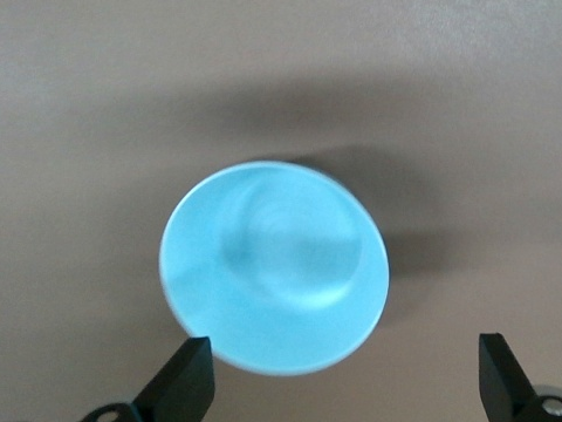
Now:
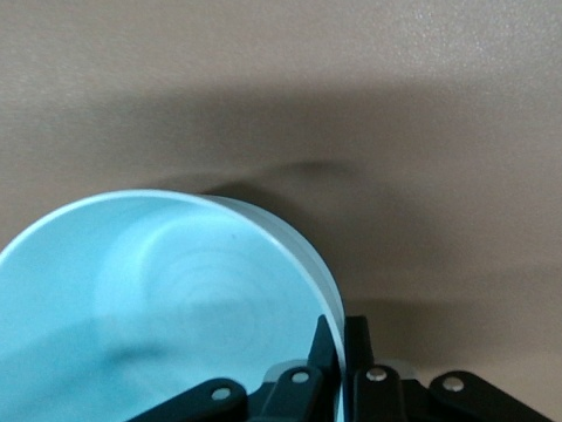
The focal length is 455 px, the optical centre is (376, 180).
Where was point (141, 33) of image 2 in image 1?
[238, 64]
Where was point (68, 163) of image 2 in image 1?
[190, 145]
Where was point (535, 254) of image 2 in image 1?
[485, 200]
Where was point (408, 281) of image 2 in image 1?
[405, 218]
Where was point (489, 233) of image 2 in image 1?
[456, 187]
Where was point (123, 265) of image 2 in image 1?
[223, 210]
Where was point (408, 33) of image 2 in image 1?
[403, 63]
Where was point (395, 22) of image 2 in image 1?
[395, 57]
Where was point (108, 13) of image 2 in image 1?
[218, 52]
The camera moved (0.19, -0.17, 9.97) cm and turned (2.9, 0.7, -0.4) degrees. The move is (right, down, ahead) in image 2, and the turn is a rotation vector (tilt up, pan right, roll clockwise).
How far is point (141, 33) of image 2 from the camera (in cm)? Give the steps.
Match in image 1: (238, 64)
Lens distortion: small
With the camera's turn undone = (238, 64) rotated by (-2.9, -0.7, 0.4) degrees = (234, 87)
Parallax in x = 234 − 141 = 93 px
Pixels from centre = 234 − 376 = -142 px
Depth = (focal length × move right − pixels from centre × move ahead) / parallax = (455 × 0.19 − (-142) × 9.97) / 93 = (86.45 − (-1415.74)) / 93 = 1502.19 / 93 = 16.2 cm
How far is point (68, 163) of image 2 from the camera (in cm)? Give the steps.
Match in image 1: (190, 145)
Lens distortion: small
With the camera's turn undone = (190, 145) rotated by (-2.9, -0.7, 0.4) degrees = (184, 167)
Parallax in x = 184 − 68 = 116 px
Pixels from centre = 184 − 376 = -192 px
Depth = (focal length × move right − pixels from centre × move ahead) / parallax = (455 × 0.19 − (-192) × 9.97) / 116 = (86.45 − (-1914.24)) / 116 = 2000.69 / 116 = 17.2 cm
